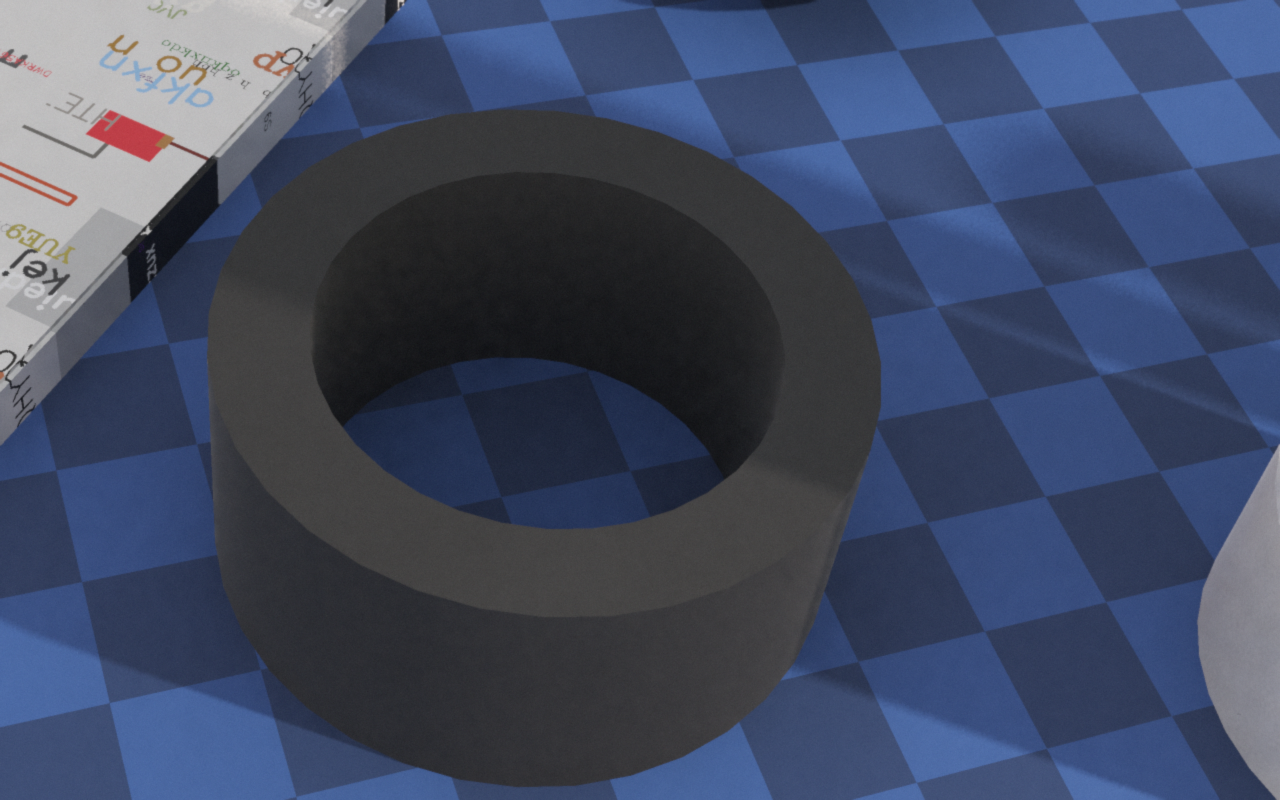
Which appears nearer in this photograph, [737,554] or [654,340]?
[737,554]

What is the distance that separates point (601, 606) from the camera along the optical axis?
12.15 inches

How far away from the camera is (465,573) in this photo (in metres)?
0.31

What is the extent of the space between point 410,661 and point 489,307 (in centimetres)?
8.9

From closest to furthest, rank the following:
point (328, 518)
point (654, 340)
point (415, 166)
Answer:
point (328, 518) < point (415, 166) < point (654, 340)

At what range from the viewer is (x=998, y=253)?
43.6cm

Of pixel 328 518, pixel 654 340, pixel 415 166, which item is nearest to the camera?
pixel 328 518

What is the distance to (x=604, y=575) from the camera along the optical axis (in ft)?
1.02

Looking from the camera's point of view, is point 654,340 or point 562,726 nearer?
point 562,726

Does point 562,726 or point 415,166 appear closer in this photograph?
point 562,726

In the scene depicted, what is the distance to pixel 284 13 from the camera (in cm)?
43.6

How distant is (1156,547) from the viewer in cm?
39.1

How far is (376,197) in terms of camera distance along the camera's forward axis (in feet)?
1.17

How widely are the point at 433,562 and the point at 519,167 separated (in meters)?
0.09

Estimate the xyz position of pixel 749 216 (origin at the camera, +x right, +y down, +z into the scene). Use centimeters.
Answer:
(1.9, -3.1, 36.5)

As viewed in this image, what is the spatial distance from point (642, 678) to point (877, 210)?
0.15 m

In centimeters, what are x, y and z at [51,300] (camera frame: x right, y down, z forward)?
(-10.4, -1.8, 37.9)

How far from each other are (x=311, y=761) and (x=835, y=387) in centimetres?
10.3

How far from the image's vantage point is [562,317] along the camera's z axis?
39.3cm

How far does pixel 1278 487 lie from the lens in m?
0.35

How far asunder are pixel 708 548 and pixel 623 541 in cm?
1.3

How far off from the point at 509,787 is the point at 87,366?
11.4cm

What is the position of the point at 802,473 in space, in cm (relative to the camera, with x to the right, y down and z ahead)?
(2.5, 1.1, 33.0)
